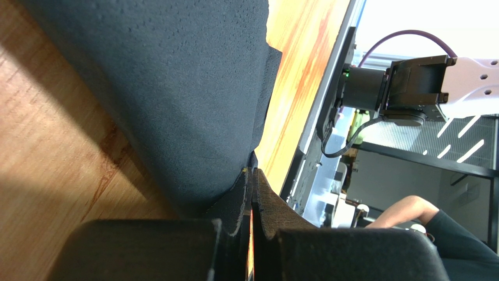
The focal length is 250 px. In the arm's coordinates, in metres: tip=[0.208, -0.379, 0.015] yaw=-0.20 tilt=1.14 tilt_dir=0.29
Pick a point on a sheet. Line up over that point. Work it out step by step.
Sheet: pixel (175, 87)
Going straight down, the gripper lands at: (236, 170)
Offset right in the picture ≈ -0.059 m
Offset up in the picture ≈ 0.064 m
Picture right, in the arm's axes = (cos(yaw), sin(yaw)) = (cos(-0.20), sin(-0.20)) = (0.980, -0.199)
Picture up, in the arm's axes = (-sin(yaw), cos(yaw)) = (0.199, 0.980)
Move = offset right · picture right + offset up · picture up = -0.059 · (0.980, -0.199) + 0.064 · (0.199, 0.980) = (-0.045, 0.074) m
Target = tip + move = (0.208, -0.379) + (-0.045, 0.074) = (0.163, -0.305) m
Length of the move = √((-0.045)² + 0.074²) = 0.087 m
Already lined up (within 0.02 m)? 0.087 ≥ 0.02, so no
